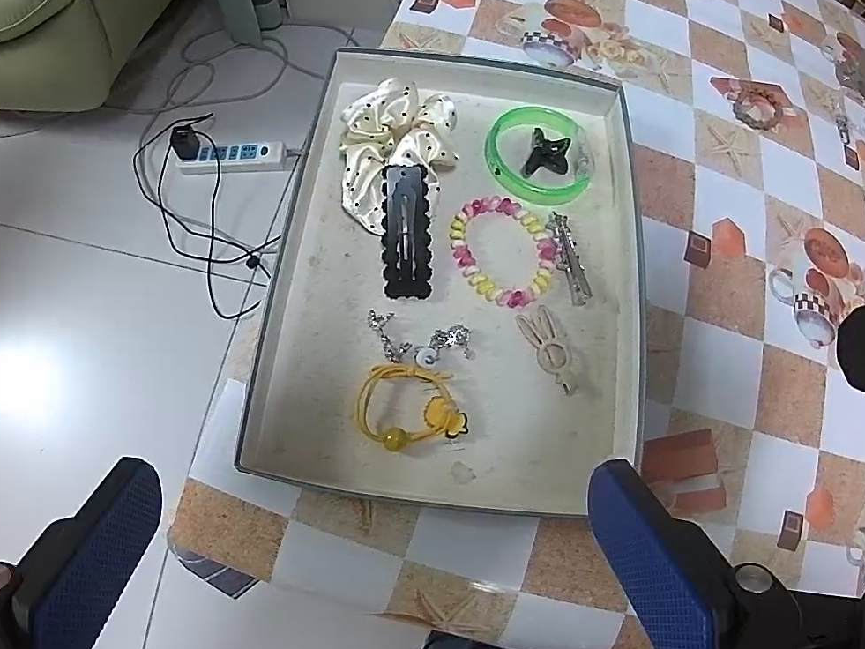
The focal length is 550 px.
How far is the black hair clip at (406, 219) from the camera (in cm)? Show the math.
Actual size ≈ 8.0 cm
Endpoints: (406, 166), (406, 297)
Size in pixels = 297 - 166 = 131 px
Distance from the camera = focal length × actual size / size in pixels = 550 × 8.0 / 131 = 33.6 cm
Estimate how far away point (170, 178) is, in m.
1.053
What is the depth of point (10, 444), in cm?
88.4
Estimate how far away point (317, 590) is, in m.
0.272
